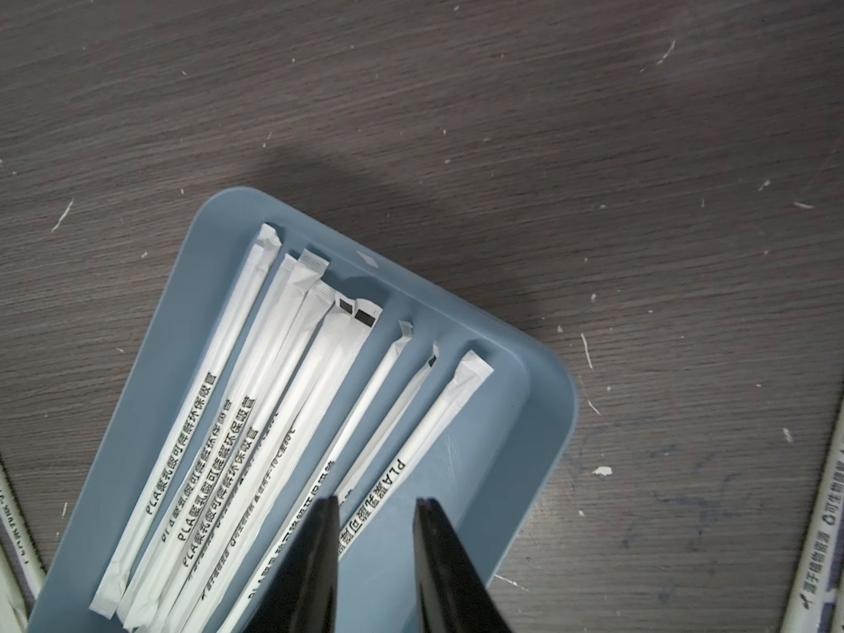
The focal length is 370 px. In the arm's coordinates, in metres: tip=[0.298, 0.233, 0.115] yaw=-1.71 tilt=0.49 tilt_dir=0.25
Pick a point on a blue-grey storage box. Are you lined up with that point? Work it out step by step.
Blue-grey storage box: at (485, 470)
Where the gripper would land: (427, 408)
Gap right in the image ≈ 0.029 m
Gap up in the image ≈ -0.030 m
Image right, in the arm's axes = (cos(yaw), sin(yaw)) = (cos(-1.71), sin(-1.71)) = (-0.139, -0.990)
Image up, in the arm's axes = (-sin(yaw), cos(yaw)) = (0.990, -0.139)
Move = gap right × image right + gap up × image up = 0.029 × (-0.139, -0.990) + (-0.030) × (0.990, -0.139) = (-0.034, -0.025) m
New position = tip + move = (0.298, 0.233) + (-0.034, -0.025) = (0.264, 0.208) m
Distance to move = √((-0.034)² + (-0.025)²) = 0.042 m
Lined up (within 0.02 m)? 0.042 ≥ 0.02, so no
